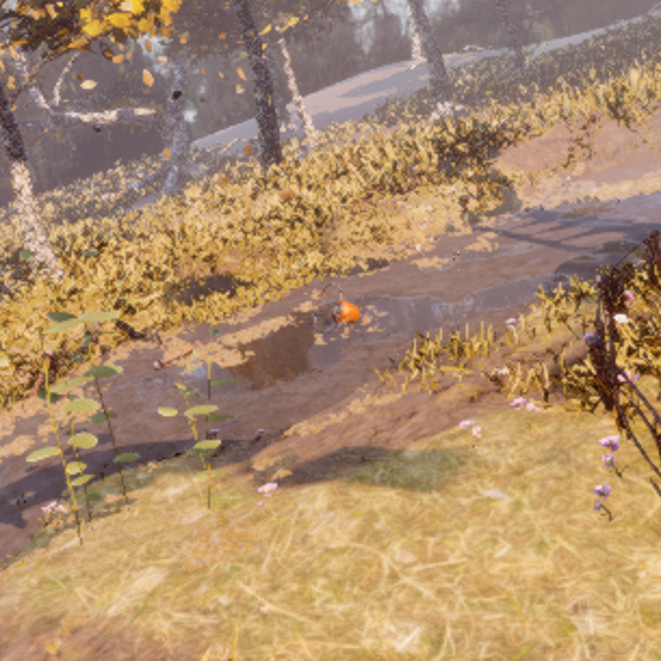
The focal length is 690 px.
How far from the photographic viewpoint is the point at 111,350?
1613 cm

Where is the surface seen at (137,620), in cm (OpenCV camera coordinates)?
(-159, 228, 589)

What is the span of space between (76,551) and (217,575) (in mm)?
2151

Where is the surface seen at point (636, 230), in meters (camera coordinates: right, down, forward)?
(6.47, -2.28, 15.85)

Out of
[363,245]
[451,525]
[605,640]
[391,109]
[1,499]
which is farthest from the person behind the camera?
[391,109]

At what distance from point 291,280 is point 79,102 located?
60811 millimetres

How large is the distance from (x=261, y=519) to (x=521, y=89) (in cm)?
5031

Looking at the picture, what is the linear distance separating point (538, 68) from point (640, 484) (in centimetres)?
5403

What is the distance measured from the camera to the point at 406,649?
16.7 ft

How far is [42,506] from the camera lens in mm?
9262

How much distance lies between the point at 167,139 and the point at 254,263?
50.0 meters

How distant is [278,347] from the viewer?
13523 mm

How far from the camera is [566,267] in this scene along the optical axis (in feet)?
47.1

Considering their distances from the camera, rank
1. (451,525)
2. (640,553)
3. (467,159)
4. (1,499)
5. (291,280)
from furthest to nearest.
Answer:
(467,159), (291,280), (1,499), (451,525), (640,553)

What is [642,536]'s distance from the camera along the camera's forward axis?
5.65m

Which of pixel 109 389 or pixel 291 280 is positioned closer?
pixel 109 389

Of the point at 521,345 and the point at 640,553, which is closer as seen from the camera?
the point at 640,553

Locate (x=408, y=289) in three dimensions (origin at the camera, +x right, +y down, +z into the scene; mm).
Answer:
(1608, -987, 15442)

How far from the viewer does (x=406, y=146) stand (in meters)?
26.7

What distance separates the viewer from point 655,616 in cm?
499

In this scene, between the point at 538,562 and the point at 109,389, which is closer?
the point at 538,562

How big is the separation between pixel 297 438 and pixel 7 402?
7.56m

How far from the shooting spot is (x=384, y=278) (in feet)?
55.2
